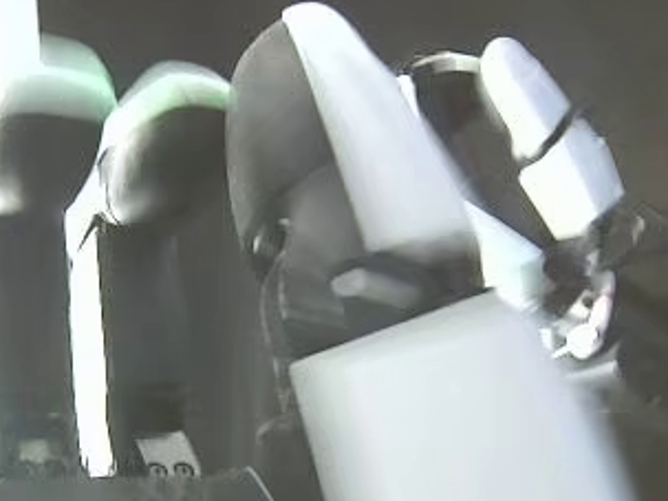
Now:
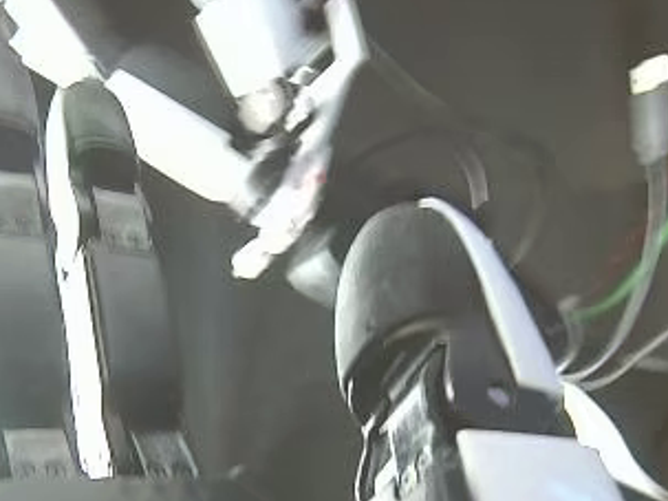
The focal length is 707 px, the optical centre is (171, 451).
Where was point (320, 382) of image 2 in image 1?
hidden
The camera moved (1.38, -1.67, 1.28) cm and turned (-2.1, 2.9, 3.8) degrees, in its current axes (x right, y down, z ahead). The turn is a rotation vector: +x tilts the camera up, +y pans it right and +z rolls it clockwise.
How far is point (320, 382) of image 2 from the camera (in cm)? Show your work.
Match in image 1: hidden, so can't triangulate
Depth by eye: about 102.7 cm
